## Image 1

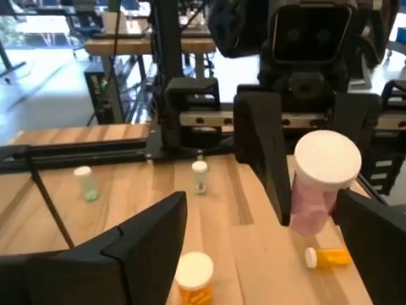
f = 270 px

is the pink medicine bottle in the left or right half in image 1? Right
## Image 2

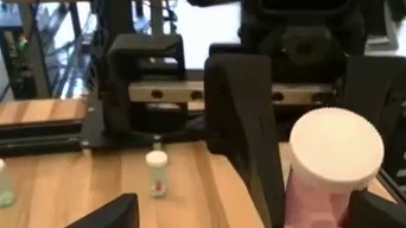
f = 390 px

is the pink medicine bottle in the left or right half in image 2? Right
